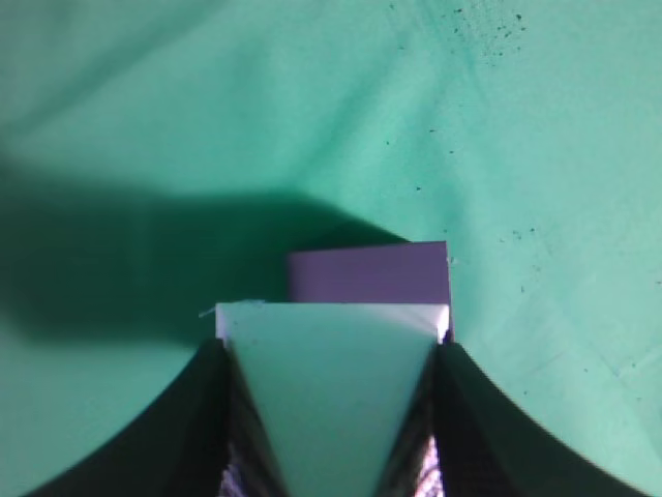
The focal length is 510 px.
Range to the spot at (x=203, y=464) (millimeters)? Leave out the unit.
91
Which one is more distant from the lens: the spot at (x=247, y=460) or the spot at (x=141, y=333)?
spot at (x=141, y=333)
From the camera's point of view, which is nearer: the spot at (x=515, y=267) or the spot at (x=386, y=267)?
spot at (x=386, y=267)
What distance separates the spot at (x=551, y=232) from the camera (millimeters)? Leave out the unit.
243
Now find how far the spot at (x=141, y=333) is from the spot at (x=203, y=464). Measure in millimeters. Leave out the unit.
155
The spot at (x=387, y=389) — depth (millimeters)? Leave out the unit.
110
